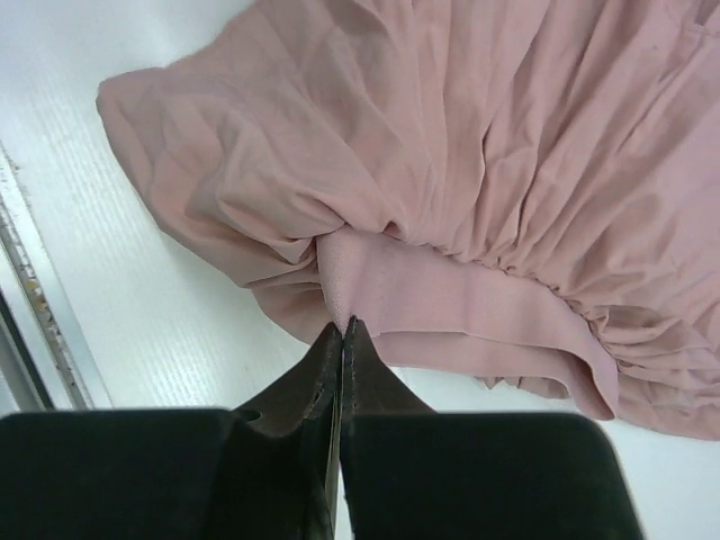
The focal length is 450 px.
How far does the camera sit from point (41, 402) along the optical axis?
239 millimetres

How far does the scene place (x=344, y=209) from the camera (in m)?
0.176

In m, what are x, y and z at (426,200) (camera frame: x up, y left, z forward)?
(0.035, -0.031, 0.212)

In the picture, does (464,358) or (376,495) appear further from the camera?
(464,358)

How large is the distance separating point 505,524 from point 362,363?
2.91 inches

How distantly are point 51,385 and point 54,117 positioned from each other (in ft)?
0.470

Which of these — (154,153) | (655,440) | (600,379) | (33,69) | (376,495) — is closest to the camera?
(376,495)

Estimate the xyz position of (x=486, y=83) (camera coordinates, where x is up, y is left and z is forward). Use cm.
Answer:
(9.5, -6.2, 22.2)

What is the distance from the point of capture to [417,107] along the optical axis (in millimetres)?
204

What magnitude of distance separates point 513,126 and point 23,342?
28.6 centimetres

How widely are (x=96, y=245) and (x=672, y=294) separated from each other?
328mm

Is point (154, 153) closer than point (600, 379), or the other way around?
point (154, 153)

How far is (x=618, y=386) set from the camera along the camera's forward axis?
28.3cm

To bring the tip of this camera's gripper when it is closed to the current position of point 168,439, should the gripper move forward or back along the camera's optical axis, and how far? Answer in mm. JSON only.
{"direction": "back", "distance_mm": 116}

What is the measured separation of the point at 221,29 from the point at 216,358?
18.4 centimetres

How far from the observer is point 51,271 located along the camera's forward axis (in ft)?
0.771

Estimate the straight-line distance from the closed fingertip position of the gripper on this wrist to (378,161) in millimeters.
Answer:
84

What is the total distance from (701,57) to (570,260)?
130 mm

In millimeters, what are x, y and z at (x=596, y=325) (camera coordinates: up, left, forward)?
(-32, -144, 271)

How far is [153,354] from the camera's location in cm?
24.8

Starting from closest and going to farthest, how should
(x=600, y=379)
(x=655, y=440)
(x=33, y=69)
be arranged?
(x=33, y=69)
(x=600, y=379)
(x=655, y=440)

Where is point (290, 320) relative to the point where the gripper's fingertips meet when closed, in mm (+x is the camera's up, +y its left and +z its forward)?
(-3, 29, 65)

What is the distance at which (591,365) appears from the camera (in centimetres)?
26.3

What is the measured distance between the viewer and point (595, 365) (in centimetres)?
26.6

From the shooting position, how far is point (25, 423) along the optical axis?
0.034 m

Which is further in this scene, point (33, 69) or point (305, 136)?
point (33, 69)

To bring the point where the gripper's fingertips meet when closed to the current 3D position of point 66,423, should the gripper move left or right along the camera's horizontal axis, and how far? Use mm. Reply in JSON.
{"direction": "left", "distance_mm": 17}
